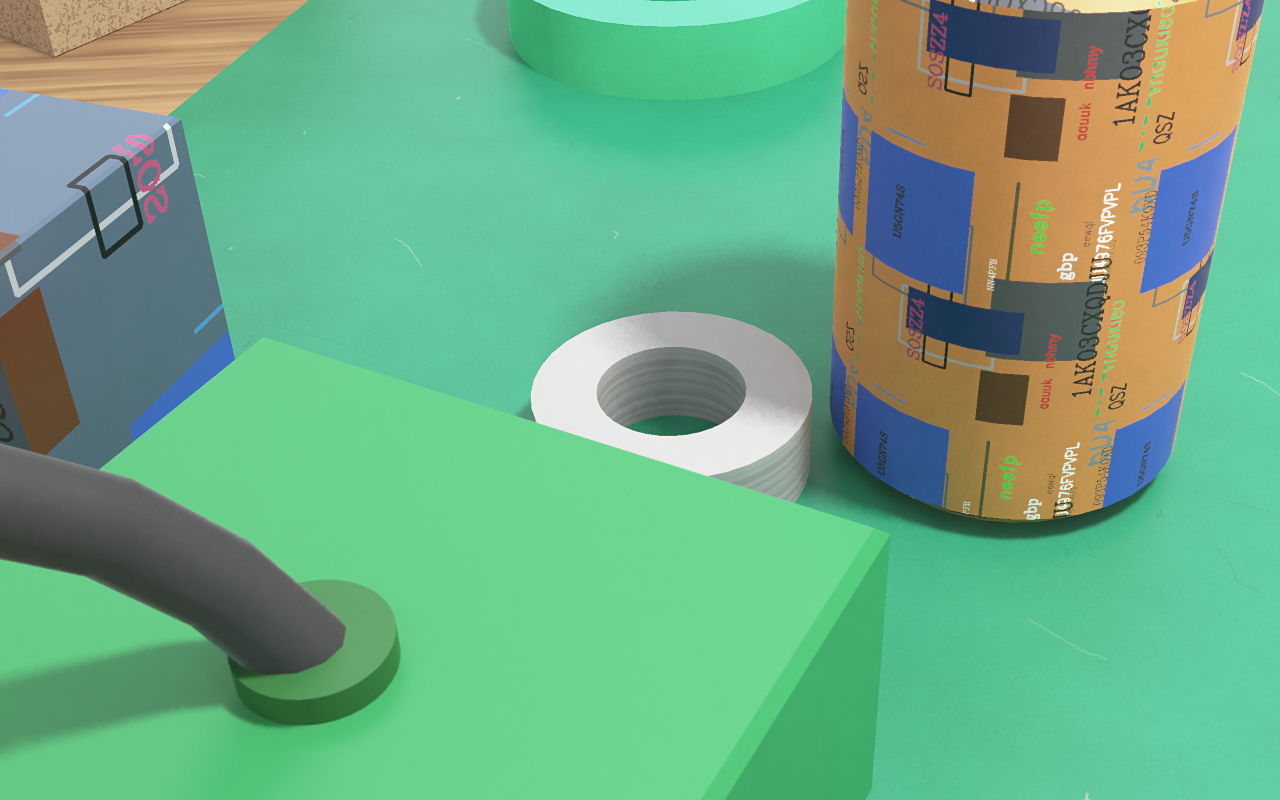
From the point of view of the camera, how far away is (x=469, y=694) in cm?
22.4

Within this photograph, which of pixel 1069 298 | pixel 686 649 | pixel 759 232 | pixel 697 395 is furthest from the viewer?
pixel 759 232

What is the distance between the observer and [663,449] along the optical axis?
33.5cm

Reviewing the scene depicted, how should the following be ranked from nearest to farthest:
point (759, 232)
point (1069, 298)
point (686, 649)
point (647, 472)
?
1. point (686, 649)
2. point (647, 472)
3. point (1069, 298)
4. point (759, 232)

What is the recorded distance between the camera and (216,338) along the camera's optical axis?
0.366 meters

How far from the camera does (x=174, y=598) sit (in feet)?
0.685

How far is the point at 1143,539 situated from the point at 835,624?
126mm

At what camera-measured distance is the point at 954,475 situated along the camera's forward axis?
0.331 metres

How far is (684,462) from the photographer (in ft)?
1.087

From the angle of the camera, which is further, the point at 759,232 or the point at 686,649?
the point at 759,232

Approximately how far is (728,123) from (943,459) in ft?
0.614

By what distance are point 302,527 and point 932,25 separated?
0.134 metres

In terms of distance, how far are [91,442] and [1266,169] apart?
0.318 meters

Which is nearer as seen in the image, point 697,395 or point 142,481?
point 142,481

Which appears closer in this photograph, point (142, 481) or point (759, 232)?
point (142, 481)

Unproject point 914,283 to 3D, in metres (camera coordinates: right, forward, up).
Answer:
(0.052, 0.312, 0.022)

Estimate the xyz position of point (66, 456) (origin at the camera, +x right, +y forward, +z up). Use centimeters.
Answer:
(-11.3, 32.5, -1.1)

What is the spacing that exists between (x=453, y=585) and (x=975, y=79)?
0.407 ft

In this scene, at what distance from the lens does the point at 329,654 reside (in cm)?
22.3

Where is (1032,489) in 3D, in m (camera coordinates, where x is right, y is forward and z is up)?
(0.078, 0.329, -0.018)

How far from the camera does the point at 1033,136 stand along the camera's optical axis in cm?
28.3

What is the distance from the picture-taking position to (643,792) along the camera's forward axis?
0.209m

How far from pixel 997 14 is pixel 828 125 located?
0.700 feet
